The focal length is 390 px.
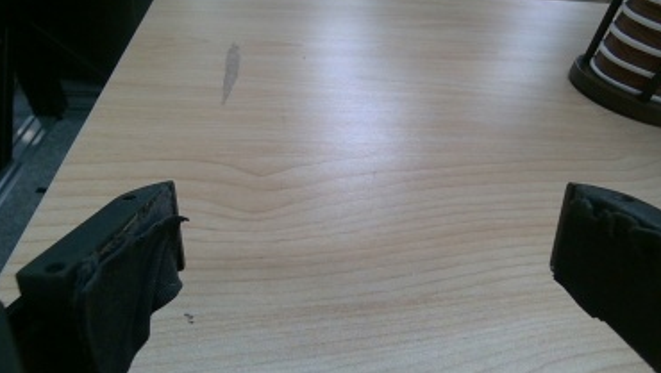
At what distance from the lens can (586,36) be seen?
417mm

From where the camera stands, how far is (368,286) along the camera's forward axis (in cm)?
14.9

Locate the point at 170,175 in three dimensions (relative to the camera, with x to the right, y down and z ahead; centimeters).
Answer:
(-7.6, -0.5, 18.3)

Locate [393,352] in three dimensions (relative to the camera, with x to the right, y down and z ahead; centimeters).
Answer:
(2.1, 5.6, 13.0)

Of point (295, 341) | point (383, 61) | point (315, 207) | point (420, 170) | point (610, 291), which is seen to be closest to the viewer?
point (610, 291)

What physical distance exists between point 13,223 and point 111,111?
1001 mm

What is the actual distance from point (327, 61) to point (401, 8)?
173 millimetres

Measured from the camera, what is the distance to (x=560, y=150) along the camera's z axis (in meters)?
0.237

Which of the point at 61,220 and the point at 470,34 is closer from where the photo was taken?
the point at 61,220

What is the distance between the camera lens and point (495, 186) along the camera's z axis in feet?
0.666

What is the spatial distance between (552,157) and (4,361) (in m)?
0.253

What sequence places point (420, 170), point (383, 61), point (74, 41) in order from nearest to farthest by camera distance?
point (420, 170), point (383, 61), point (74, 41)

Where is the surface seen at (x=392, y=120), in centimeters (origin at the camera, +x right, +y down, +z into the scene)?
(3.8, -4.1, 24.2)

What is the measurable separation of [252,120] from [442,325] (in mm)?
150

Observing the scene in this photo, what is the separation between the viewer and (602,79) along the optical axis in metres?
0.292

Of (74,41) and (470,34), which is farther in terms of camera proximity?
(74,41)

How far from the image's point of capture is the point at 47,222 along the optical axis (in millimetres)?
155

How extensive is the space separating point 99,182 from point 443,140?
0.600 ft

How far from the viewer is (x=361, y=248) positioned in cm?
16.2

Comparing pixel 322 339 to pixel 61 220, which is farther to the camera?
pixel 61 220

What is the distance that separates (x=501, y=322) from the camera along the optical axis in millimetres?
143

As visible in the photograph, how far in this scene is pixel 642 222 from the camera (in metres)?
0.069

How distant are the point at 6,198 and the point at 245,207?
3.839ft
